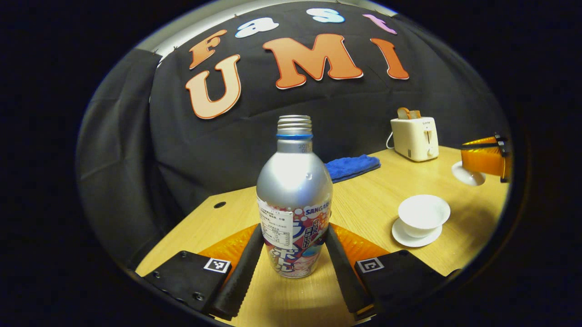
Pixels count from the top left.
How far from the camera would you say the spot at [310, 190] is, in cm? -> Approximately 8.9 centimeters.
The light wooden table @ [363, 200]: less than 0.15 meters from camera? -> No.
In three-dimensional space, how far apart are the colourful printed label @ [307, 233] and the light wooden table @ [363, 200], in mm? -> About 226 millimeters, straight-line.
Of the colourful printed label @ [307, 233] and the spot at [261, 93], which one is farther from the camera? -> The spot at [261, 93], I'd say.
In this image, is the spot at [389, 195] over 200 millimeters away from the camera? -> Yes.
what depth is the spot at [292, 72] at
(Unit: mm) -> It's 410 millimeters away.
